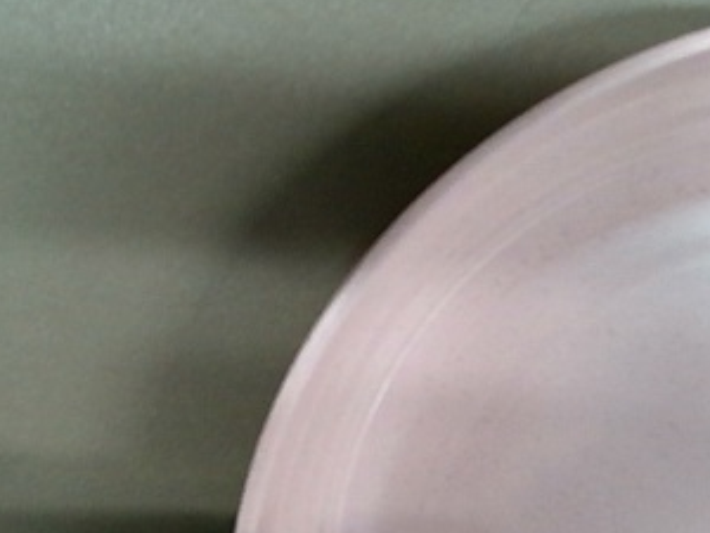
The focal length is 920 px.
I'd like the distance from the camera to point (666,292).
0.170m
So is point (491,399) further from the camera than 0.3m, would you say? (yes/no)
No
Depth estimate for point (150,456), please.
0.165m
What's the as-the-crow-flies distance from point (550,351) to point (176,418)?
0.069m
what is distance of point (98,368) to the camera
0.160m
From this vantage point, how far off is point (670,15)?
0.156m
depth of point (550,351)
0.170m
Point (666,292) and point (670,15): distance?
0.048m
